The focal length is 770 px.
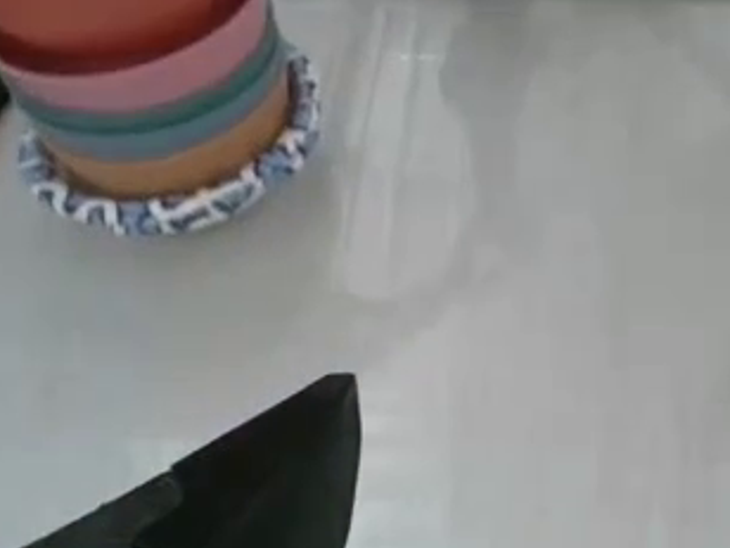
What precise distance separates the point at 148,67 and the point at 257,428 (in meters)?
0.339

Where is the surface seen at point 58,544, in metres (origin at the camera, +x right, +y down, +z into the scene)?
(-0.024, 0.022, 0.066)

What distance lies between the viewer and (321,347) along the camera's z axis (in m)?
0.447

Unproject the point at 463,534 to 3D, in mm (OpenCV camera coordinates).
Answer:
(48, 125, 365)

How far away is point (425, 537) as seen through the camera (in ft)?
1.205

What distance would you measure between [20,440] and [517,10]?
0.504 m

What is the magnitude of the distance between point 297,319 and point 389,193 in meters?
0.117

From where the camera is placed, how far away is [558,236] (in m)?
0.486

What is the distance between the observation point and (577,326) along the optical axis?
17.23 inches

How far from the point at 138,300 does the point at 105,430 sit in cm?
8.9

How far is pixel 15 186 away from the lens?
564mm

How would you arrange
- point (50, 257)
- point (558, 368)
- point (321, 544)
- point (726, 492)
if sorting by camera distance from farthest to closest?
point (50, 257)
point (558, 368)
point (726, 492)
point (321, 544)

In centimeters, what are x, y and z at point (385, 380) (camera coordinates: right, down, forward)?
(1.2, 5.9, 42.8)

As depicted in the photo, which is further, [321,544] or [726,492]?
[726,492]

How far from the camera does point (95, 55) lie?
0.399 metres

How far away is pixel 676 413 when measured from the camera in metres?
0.392

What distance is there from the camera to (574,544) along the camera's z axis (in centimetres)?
35.5

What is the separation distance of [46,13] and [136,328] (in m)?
0.177

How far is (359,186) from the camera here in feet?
1.753

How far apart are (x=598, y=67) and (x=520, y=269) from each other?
0.228m

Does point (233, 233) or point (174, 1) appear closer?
point (174, 1)

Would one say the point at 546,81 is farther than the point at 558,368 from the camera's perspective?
Yes

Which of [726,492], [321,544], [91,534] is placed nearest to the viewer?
[91,534]
